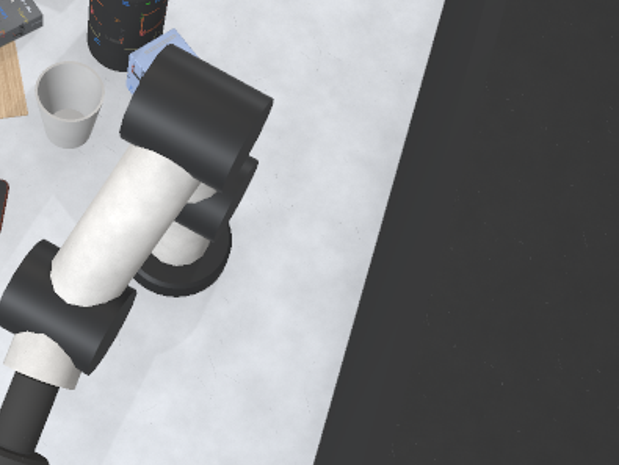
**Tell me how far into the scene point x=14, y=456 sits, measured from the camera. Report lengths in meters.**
1.21 metres

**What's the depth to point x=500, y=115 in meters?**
2.63 metres

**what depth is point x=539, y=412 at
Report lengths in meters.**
2.41 metres

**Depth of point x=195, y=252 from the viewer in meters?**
1.42 metres

